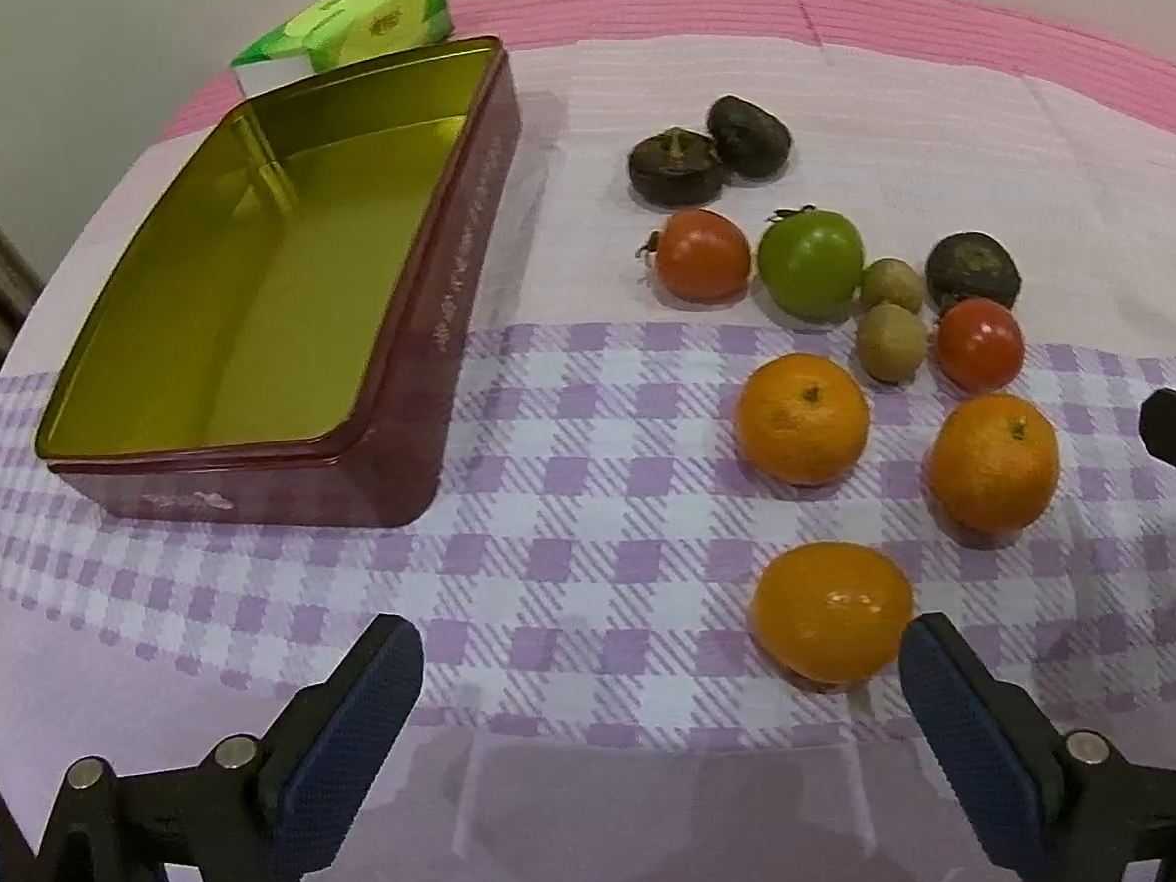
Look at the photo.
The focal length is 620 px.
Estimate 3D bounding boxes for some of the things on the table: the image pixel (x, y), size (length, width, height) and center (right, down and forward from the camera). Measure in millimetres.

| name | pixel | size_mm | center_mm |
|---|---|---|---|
| green tomato | [811, 261] | [35, 27, 30] | [74, -58, 193] |
| red tomato | [699, 255] | [34, 22, 26] | [36, -61, 205] |

